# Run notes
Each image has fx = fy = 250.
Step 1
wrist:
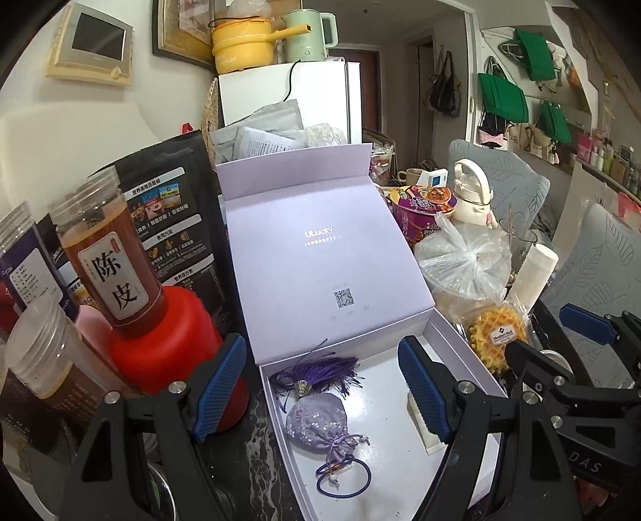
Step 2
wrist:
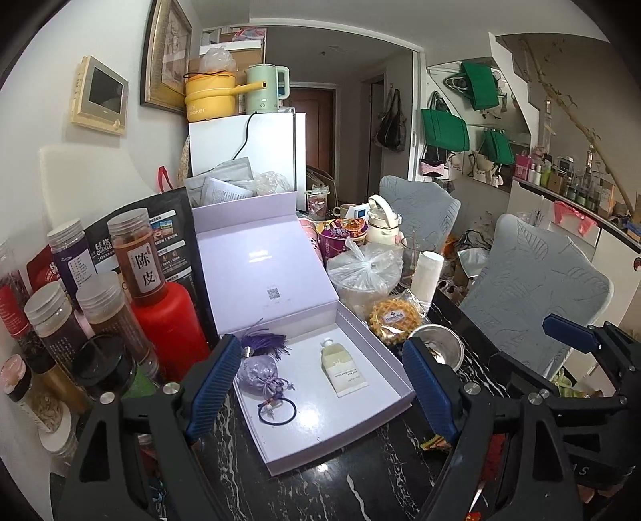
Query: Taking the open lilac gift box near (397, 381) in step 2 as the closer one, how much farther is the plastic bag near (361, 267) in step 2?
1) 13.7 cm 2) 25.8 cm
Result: 1)
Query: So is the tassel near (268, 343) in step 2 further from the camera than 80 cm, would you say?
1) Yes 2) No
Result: 2)
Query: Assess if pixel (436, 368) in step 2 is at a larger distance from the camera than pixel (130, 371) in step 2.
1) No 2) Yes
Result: 1)
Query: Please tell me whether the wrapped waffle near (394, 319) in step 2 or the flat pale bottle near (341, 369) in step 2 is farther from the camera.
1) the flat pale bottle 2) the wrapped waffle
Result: 2)
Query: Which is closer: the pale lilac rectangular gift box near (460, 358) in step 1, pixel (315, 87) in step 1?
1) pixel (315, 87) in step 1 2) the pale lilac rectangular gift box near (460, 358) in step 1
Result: 2)
